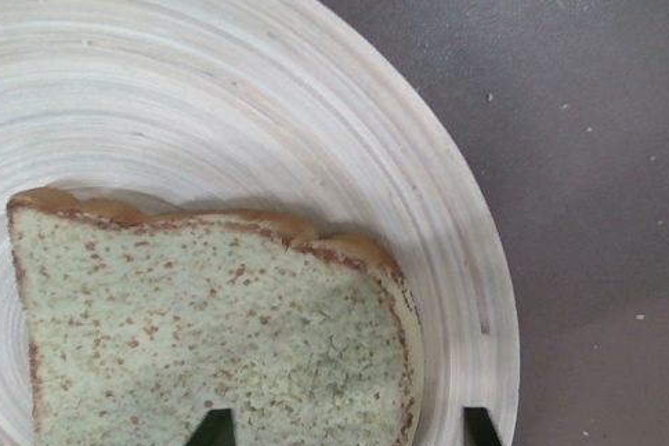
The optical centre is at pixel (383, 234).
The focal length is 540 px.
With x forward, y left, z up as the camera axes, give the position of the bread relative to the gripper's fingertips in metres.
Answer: (0.021, 0.064, 0.031)
